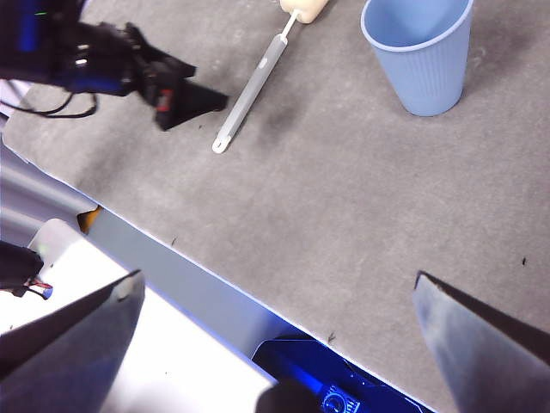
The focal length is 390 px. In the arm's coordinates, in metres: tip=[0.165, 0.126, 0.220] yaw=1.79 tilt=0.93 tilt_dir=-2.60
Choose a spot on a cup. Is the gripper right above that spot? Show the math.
Cup: pixel (418, 51)
Going straight down, the gripper lands at: (386, 357)
Error right in the image ≈ 0.065 m
Error up in the image ≈ 0.195 m
Image right, in the arm's axes = (cos(yaw), sin(yaw)) = (cos(1.79), sin(1.79)) = (-0.217, 0.976)
Image up, in the arm's axes = (-sin(yaw), cos(yaw)) = (-0.976, -0.217)
Move = error right * image right + error up * image up = 0.065 * (-0.217, 0.976) + 0.195 * (-0.976, -0.217) = (-0.204, 0.021) m
New position = tip + move = (0.165, 0.126) + (-0.204, 0.021) = (-0.039, 0.147) m
Distance to move = sqrt((-0.204)^2 + 0.021^2) = 0.205 m
Lined up (within 0.02 m)? 0.205 >= 0.02, so no
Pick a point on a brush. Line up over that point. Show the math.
Brush: pixel (253, 85)
Going straight down, the gripper lands at: (386, 357)
Error right in the image ≈ -0.120 m
Error up in the image ≈ 0.317 m
Image right, in the arm's axes = (cos(yaw), sin(yaw)) = (cos(1.79), sin(1.79)) = (-0.217, 0.976)
Image up, in the arm's axes = (-sin(yaw), cos(yaw)) = (-0.976, -0.217)
Move = error right * image right + error up * image up = -0.120 * (-0.217, 0.976) + 0.317 * (-0.976, -0.217) = (-0.283, -0.186) m
New position = tip + move = (0.165, 0.126) + (-0.283, -0.186) = (-0.118, -0.060) m
Distance to move = sqrt((-0.283)^2 + (-0.186)^2) = 0.339 m
Lined up before the move (within 0.02 m)? 0.339 >= 0.02, so no
